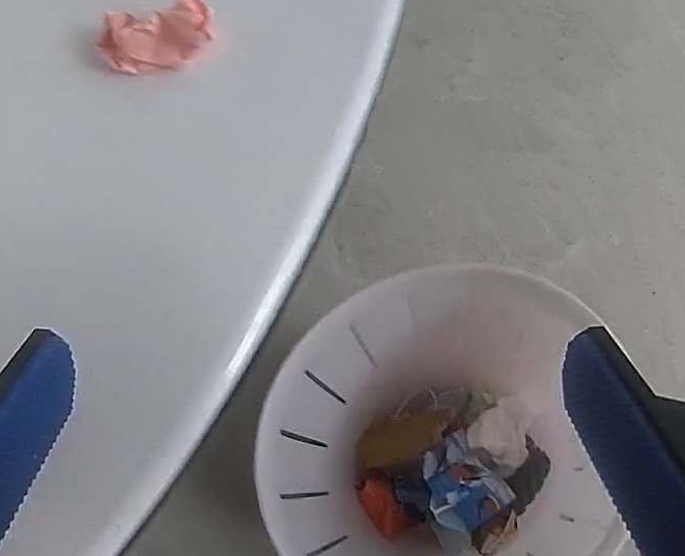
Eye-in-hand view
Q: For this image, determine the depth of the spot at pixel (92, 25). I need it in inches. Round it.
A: Estimated at 10 inches.
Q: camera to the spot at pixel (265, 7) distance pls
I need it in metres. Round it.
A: Around 0.24 metres.
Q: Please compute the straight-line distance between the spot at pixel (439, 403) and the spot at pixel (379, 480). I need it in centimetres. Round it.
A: Close to 9 centimetres.
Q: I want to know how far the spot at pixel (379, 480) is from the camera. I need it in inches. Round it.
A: Somewhere near 23 inches.
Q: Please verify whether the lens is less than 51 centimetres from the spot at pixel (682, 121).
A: No.
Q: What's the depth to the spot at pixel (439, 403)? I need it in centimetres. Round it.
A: Roughly 61 centimetres.
